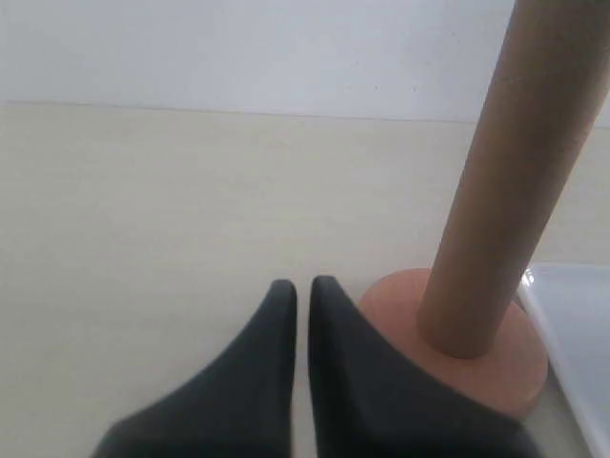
depth of the tray @ (576, 335)
Answer in a sentence.
Answer:
From the lens, the tray @ (576, 335) is about 346 mm away.
Quick one: lateral offset from the jaws to the tube @ (504, 182)? Answer in a sentence.
Answer:
Centering the tool tip on the tube @ (504, 182) calls for a sideways translation of 92 mm right.
how far forward along the tool axis is the tube @ (504, 182) relative to the finger tips
Answer in a sentence.
Answer:
The axial distance from the jaws to the tube @ (504, 182) is 109 mm.
